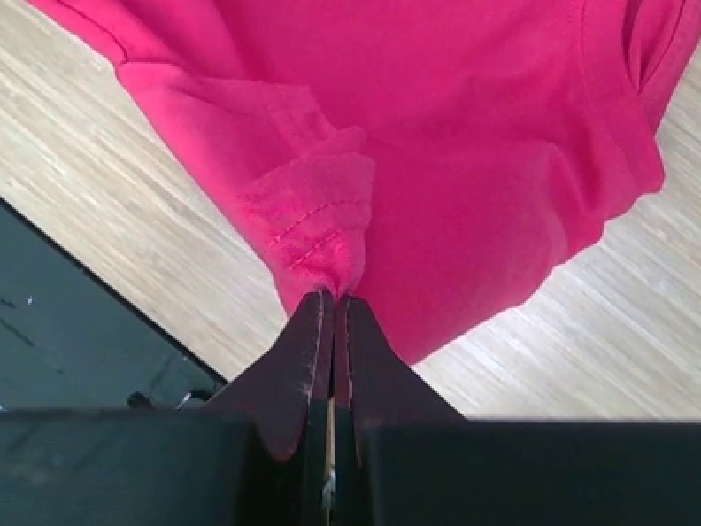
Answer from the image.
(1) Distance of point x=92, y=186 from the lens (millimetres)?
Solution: about 387 millimetres
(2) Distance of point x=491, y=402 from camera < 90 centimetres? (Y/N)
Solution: Y
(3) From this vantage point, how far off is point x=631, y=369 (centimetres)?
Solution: about 35.8 centimetres
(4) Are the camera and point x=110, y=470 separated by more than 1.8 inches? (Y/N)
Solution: N
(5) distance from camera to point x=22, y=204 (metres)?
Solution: about 0.398 metres
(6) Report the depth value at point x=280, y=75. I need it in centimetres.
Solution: about 34.3 centimetres
